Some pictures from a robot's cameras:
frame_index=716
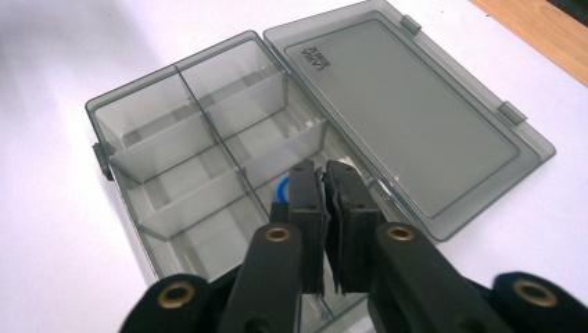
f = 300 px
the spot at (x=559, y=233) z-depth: 0.20 m
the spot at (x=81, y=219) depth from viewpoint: 0.21 m
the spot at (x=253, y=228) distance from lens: 0.20 m
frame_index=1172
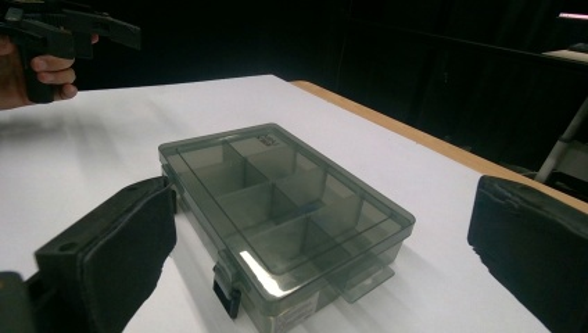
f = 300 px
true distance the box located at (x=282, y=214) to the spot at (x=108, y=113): 0.34 m
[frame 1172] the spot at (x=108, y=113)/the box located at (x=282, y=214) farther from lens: The spot at (x=108, y=113)
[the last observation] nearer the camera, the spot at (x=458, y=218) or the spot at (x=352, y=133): The spot at (x=458, y=218)
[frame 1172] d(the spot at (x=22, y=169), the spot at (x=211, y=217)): 0.24 m
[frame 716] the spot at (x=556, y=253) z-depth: 0.20 m
